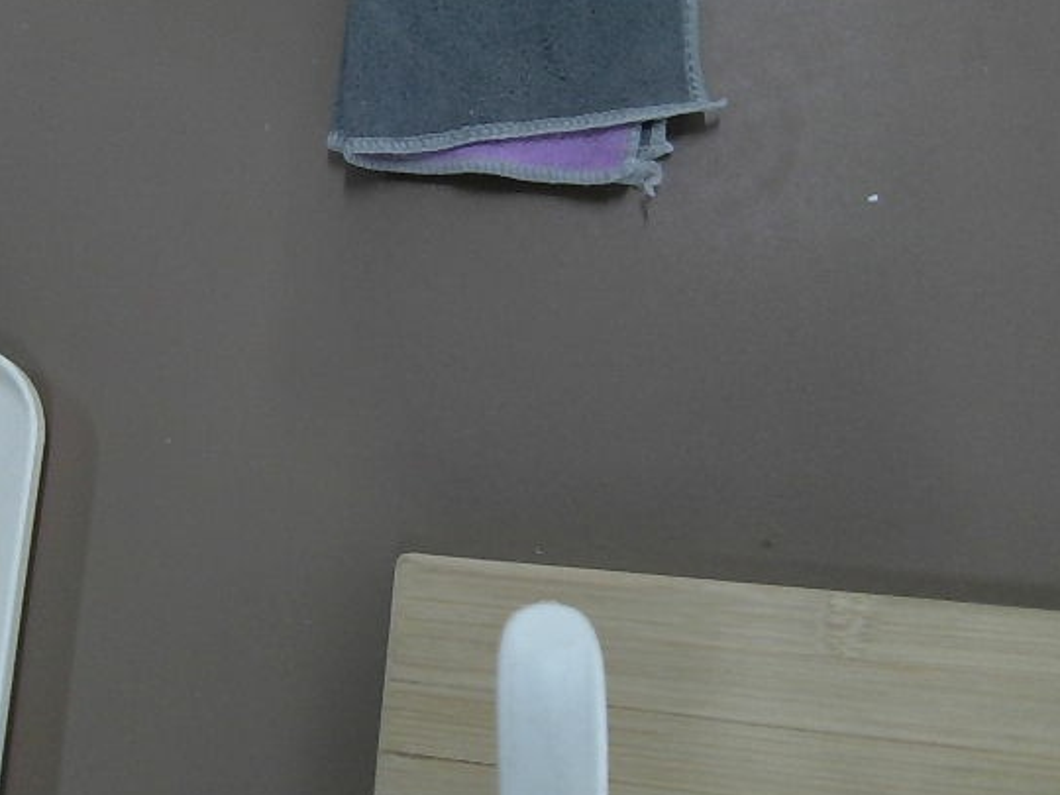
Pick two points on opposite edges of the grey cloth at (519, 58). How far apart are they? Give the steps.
True size ≈ 12.8 cm
Edge pixels: (344, 58), (697, 58)
Apparent size = 697 − 344 = 353 px
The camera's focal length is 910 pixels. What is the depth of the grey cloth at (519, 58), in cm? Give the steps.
Depth = focal length × true size ÷ apparent size = 910 × 12.8 ÷ 353 = 33.0 cm
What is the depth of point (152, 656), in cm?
32.9
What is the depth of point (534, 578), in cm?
29.5
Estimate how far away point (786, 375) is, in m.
0.307
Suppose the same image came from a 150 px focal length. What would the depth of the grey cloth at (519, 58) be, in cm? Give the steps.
Depth = focal length × true size ÷ apparent size = 150 × 12.8 ÷ 353 = 5.4 cm
